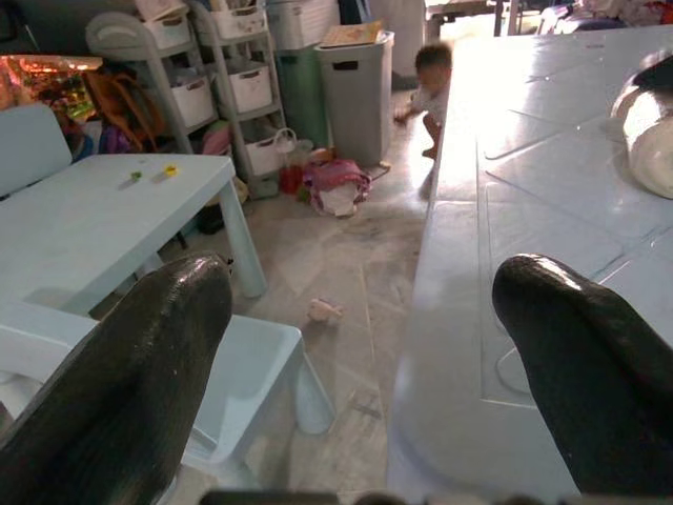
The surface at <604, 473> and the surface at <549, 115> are 38 cm apart.
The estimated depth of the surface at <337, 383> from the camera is 104 cm.
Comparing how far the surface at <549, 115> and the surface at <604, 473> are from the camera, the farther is the surface at <549, 115>.
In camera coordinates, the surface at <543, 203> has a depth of 25 cm.
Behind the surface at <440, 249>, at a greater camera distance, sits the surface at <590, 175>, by 6 cm.
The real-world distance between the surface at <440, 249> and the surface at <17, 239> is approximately 98 cm.
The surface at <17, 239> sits 88 cm from the camera.
